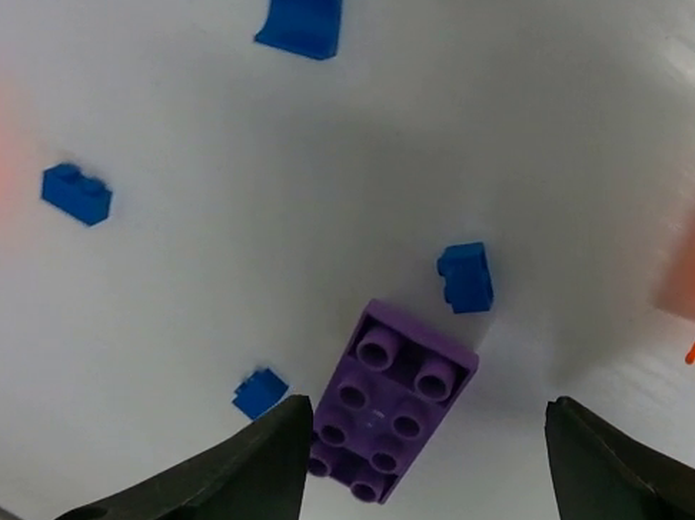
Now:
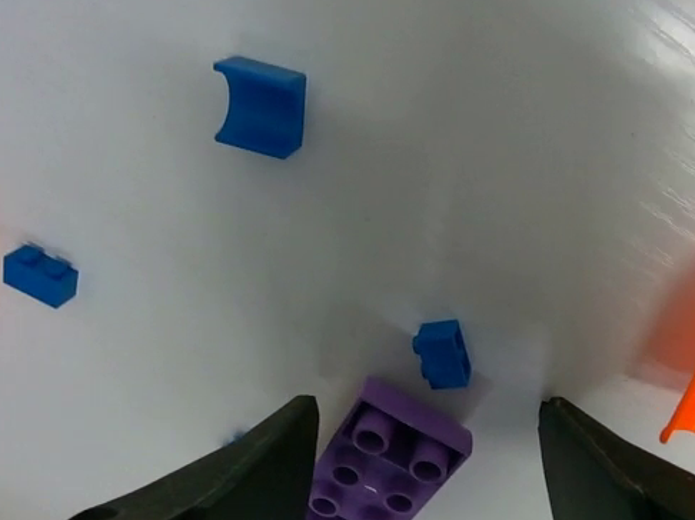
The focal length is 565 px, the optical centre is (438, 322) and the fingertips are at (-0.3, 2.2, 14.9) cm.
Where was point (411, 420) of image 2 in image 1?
[419, 336]
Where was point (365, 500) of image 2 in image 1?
[373, 429]
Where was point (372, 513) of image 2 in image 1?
[381, 441]
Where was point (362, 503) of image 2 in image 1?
[370, 433]
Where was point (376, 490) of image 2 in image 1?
[384, 414]
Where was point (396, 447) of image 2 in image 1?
[401, 364]
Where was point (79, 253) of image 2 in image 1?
[113, 171]
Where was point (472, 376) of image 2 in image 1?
[495, 305]
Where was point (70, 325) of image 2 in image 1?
[103, 245]
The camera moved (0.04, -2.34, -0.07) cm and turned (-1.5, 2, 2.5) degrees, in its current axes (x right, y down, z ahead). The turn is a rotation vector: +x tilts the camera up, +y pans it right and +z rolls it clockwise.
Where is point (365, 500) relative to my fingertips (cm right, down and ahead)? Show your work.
Match in image 1: (373, 429)
Lens distortion: small
Corrected for the turn = (373, 429) rotated by (1.5, -2, -2.5) degrees = (358, 417)
Parallax in y = 417 - 500 = -83 px
Pixels from centre = 417 - 322 = 95 px
Depth = (focal length * move down - pixels from centre * move ahead) / parallax = (565 * (-2.34) - 95 * (-0.07)) / (-83) = (-1322.1 - (-6.65)) / (-83) = -1315.45 / (-83) = 15.8 cm
Right of the camera = (x - centre x) * depth / focal length = (365 - 438) * 15.8 / 565 = -2.0 cm
Down from the camera = (y - centre y) * depth / focal length = (500 - 322) * 15.8 / 565 = 5.0 cm
Offset = (right, down, depth) - fingertips = (-2.0, 5.0, 15.8) - (-0.3, 2.2, 14.9) = (-1.7, 2.8, 0.9) cm
Is that point where the fingertips would close? no
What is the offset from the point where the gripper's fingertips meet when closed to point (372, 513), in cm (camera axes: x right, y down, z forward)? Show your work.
Match in image 1: (381, 441)
Lens distortion: small
Corrected for the turn = (381, 441) rotated by (1.5, -2, -2.5) degrees = (366, 429)
Parallax in y = 429 - 513 = -84 px
Pixels from centre = 429 - 322 = 107 px
Depth = (focal length * move down - pixels from centre * move ahead) / parallax = (565 * (-2.34) - 107 * (-0.07)) / (-84) = (-1322.1 - (-7.49)) / (-84) = -1314.61 / (-84) = 15.7 cm
Right of the camera = (x - centre x) * depth / focal length = (372 - 438) * 15.7 / 565 = -1.8 cm
Down from the camera = (y - centre y) * depth / focal length = (513 - 322) * 15.7 / 565 = 5.3 cm
Offset = (right, down, depth) - fingertips = (-1.8, 5.3, 15.7) - (-0.3, 2.2, 14.9) = (-1.5, 3.1, 0.8) cm
Is that point where the fingertips would close? no
